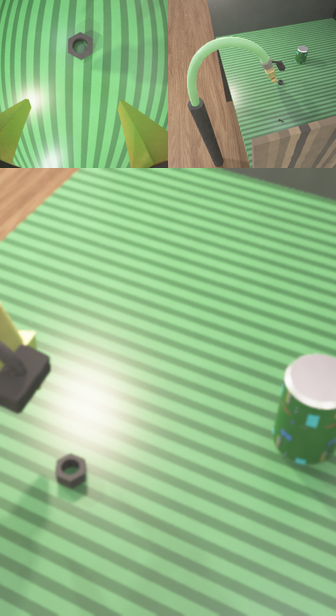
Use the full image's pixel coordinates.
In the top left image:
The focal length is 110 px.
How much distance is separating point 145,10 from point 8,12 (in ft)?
0.836

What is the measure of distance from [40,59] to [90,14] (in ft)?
0.343

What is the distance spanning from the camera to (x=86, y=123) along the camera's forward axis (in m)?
0.166

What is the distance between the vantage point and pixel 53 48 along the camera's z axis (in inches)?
5.89

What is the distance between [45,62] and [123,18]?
0.139m

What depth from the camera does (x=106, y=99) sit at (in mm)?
157

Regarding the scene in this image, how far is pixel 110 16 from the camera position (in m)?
0.135

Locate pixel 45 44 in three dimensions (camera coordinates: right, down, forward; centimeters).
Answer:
(-6.0, -6.1, 14.9)

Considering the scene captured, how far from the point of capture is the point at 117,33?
13.9cm

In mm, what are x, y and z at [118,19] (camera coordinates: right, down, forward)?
(51, -98, 135)

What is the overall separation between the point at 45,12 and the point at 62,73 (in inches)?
4.20

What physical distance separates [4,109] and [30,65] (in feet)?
0.393

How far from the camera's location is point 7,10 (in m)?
0.141

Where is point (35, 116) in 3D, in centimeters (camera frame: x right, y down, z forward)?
(-8.6, 5.8, 17.2)

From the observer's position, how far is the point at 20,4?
138 millimetres

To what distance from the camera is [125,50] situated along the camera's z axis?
14.3 cm

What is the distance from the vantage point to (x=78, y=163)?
0.186 metres
